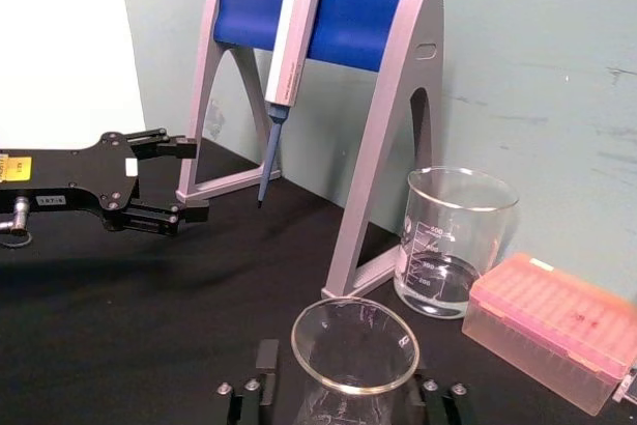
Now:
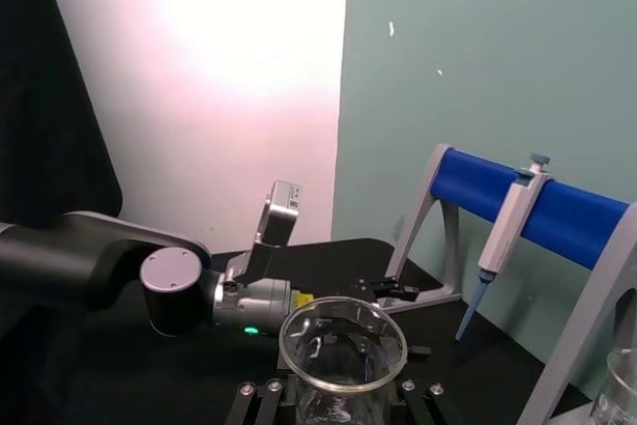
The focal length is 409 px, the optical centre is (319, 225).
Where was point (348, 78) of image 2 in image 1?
out of view
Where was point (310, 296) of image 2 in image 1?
[25, 162]
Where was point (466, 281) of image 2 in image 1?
[283, 155]
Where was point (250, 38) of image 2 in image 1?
out of view
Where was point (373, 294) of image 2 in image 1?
[132, 153]
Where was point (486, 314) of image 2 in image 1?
[307, 185]
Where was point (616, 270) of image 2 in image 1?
[401, 60]
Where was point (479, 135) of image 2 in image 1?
out of view
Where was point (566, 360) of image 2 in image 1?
[365, 183]
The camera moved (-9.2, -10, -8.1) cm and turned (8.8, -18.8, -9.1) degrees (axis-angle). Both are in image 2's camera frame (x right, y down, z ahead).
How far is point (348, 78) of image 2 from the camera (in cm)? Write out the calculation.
Same point in image 1: out of view, so can't triangulate
Depth by eye ≈ 103.7 cm
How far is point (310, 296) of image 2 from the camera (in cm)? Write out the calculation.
Same point in image 1: (25, 162)
Lens distortion: small
With the camera's turn undone = (25, 162) rotated by (-8.8, 18.8, 9.1) degrees = (204, 202)
Shift in x = 204 − 310 = -106 px
Pixels from centre = 204 − 319 = -115 px
Depth = (focal length × move right − pixels from centre × move ahead) / shift = (409 × (-9.2) − (-115) × (-8.1)) / (-106) = (-3762.8 − 931.5) / (-106) = -4694.3 / (-106) = 44.3 cm
